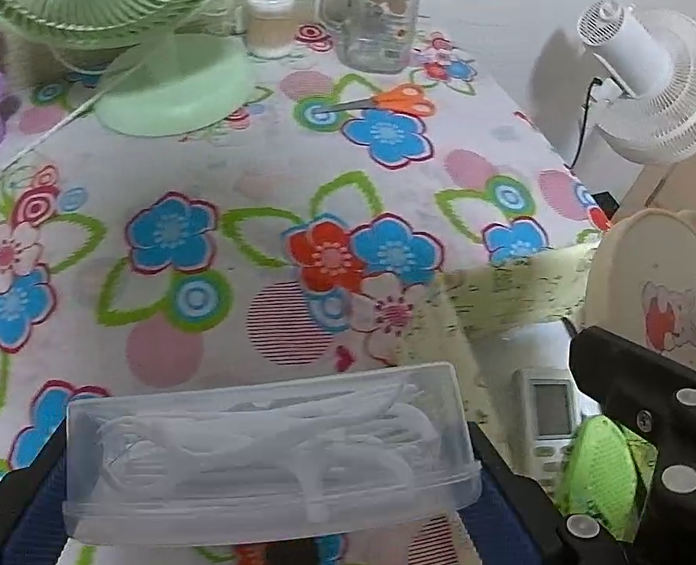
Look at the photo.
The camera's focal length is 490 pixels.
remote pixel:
547,426
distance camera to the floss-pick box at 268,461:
9.5 cm.
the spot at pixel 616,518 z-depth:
25.1 cm.
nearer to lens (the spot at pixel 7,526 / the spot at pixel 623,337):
The spot at pixel 7,526.
